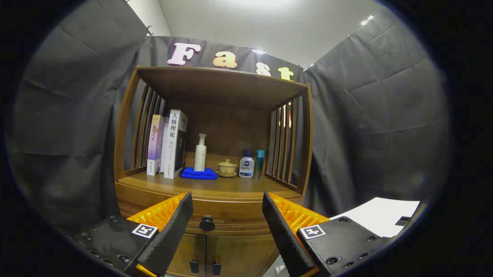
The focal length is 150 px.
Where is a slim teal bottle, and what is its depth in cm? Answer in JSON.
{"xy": [259, 155], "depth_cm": 61.4}
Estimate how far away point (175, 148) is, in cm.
48.0
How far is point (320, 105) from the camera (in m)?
1.280
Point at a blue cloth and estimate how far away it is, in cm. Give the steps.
Pixel: (209, 175)
Opposite edges: (182, 172), (217, 174)
Size in pixels = sqrt((217 - 182)^2 + (174 - 172)^2) = 35 px
Physical size ≈ 12.7 cm
Distance = focal length * physical size / size in pixels = 150 * 12.7 / 35 = 54.4 cm
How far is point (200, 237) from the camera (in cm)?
29.6
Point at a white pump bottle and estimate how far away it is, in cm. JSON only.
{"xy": [201, 148], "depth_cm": 59.2}
